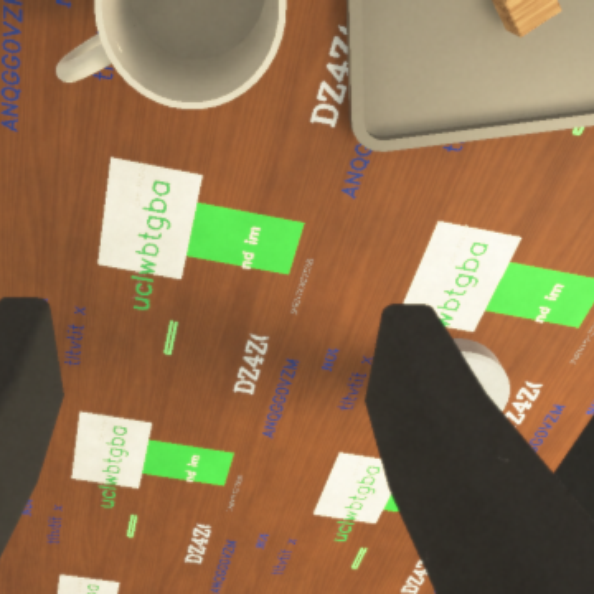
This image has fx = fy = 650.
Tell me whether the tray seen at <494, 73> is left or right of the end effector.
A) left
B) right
B
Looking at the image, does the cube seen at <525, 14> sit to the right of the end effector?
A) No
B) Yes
B
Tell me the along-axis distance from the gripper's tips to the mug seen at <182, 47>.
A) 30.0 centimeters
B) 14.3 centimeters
A
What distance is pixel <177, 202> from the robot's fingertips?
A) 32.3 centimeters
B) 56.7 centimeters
A
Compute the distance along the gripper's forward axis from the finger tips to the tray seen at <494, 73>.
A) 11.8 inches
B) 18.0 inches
A
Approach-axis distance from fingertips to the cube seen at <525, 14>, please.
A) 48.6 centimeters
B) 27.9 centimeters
B
